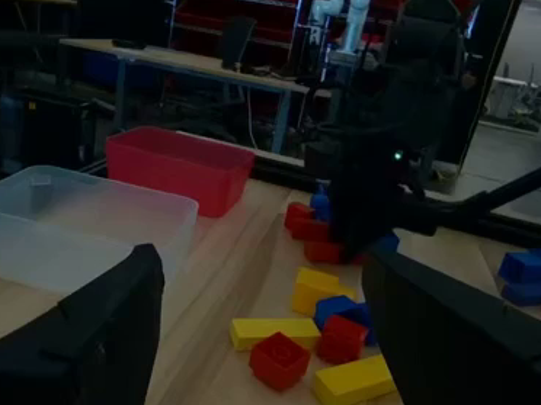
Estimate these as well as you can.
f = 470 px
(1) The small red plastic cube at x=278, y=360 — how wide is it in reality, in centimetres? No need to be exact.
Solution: The physical width of the small red plastic cube at x=278, y=360 comes out to 4 centimetres.
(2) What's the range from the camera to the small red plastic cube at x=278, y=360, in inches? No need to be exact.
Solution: The z-distance from the camera to the small red plastic cube at x=278, y=360 is 13 inches.
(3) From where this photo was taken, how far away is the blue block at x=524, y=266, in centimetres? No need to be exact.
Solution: The z-distance from the camera to the blue block at x=524, y=266 is 54 centimetres.
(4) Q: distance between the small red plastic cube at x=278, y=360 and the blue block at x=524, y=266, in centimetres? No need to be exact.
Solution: Straight-line distance, the small red plastic cube at x=278, y=360 to the blue block at x=524, y=266: 37 centimetres.
